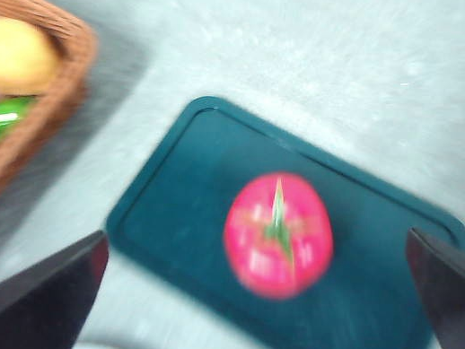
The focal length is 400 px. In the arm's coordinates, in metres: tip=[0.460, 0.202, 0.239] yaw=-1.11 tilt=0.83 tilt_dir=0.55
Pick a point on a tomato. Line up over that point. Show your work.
Tomato: pixel (278, 235)
Where the gripper would land: (281, 303)
Error right in the picture ~ 0.001 m
Error up in the picture ~ 0.034 m
Picture right, in the arm's axes = (cos(yaw), sin(yaw)) = (cos(-1.11), sin(-1.11)) = (0.445, -0.896)
Picture up, in the arm's axes = (-sin(yaw), cos(yaw)) = (0.896, 0.445)
Move = error right * picture right + error up * picture up = 0.001 * (0.445, -0.896) + 0.034 * (0.896, 0.445) = (0.031, 0.014) m
Goal = tip + move = (0.460, 0.202) + (0.031, 0.014) = (0.491, 0.216) m
Distance to move = sqrt(0.031**2 + 0.014**2) = 0.034 m
Lined up already (within 0.02 m)? 0.034 >= 0.02, so no
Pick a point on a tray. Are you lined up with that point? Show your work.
Tray: pixel (188, 201)
Where the gripper would land: (281, 303)
Error right in the picture ~ -0.077 m
Error up in the picture ~ 0.079 m
Picture right, in the arm's axes = (cos(yaw), sin(yaw)) = (cos(-1.11), sin(-1.11)) = (0.445, -0.896)
Picture up, in the arm's axes = (-sin(yaw), cos(yaw)) = (0.896, 0.445)
Move = error right * picture right + error up * picture up = -0.077 * (0.445, -0.896) + 0.079 * (0.896, 0.445) = (0.037, 0.104) m
Goal = tip + move = (0.460, 0.202) + (0.037, 0.104) = (0.497, 0.306) m
Distance to move = sqrt(0.037**2 + 0.104**2) = 0.110 m
Lined up (within 0.02 m)? 0.110 >= 0.02, so no
